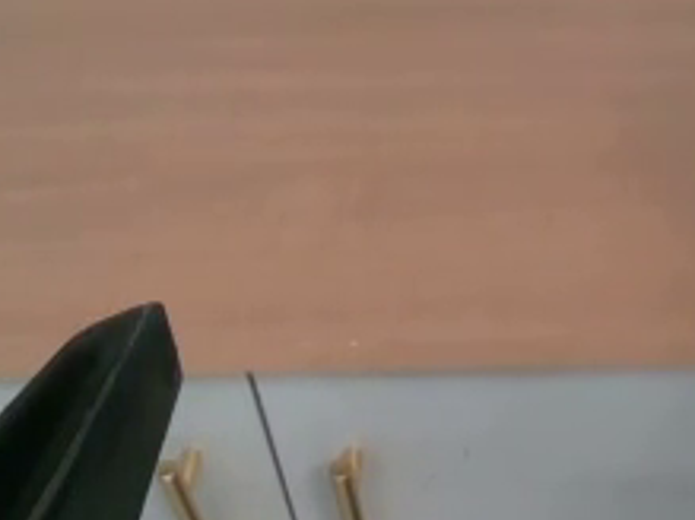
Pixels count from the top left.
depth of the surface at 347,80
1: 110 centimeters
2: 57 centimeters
2
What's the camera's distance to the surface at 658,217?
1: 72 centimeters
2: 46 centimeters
2
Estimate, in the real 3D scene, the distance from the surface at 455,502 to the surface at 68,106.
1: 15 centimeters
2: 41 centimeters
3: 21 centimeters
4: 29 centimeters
4
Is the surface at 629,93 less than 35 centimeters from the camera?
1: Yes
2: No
2
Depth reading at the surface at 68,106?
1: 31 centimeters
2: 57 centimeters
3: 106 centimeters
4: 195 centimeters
2
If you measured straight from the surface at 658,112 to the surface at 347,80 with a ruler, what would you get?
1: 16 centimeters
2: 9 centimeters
1
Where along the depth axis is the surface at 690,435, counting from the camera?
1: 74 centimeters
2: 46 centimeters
2
